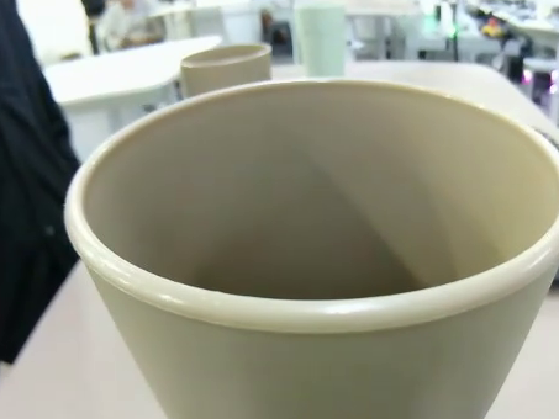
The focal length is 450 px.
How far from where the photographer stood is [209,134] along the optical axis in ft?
0.35

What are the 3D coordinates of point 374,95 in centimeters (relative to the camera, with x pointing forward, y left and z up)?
(10.9, -2.4, 2.9)

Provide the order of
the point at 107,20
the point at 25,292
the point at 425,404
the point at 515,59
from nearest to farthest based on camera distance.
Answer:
the point at 425,404
the point at 25,292
the point at 515,59
the point at 107,20

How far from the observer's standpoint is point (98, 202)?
0.08 meters

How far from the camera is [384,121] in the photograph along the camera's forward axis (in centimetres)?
11.0

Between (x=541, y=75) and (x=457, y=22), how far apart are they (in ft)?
3.46

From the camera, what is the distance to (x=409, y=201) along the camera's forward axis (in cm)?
11.4

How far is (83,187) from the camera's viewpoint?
74 millimetres

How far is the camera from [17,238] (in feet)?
1.73

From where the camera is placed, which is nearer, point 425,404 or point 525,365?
point 425,404

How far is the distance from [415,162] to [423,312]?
0.07 metres

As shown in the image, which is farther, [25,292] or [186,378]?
[25,292]

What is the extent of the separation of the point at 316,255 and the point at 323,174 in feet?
0.08

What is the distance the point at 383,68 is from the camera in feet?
3.00

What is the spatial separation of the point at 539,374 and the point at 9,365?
625mm

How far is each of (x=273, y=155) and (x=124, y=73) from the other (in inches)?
49.71

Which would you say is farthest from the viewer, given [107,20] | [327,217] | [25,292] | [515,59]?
[107,20]

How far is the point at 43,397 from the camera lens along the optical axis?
0.28 m

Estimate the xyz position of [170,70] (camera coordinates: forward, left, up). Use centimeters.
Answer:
(116.7, 29.4, 38.0)

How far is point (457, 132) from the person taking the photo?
3.85 inches

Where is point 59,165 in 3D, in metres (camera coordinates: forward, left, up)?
(0.650, 0.343, 0.074)

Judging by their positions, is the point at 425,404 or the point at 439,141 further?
the point at 439,141

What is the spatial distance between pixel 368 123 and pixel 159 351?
77 millimetres
